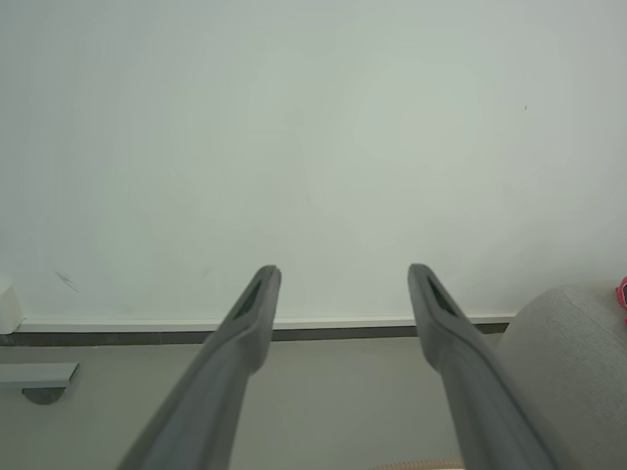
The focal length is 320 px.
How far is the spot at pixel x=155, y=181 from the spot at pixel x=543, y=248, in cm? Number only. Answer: 90.4
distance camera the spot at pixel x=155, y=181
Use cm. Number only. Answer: 59.6
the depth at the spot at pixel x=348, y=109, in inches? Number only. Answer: 22.7
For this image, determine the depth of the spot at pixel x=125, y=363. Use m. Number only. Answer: 0.703
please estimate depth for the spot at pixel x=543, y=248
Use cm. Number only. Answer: 77.6
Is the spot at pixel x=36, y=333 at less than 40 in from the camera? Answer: yes
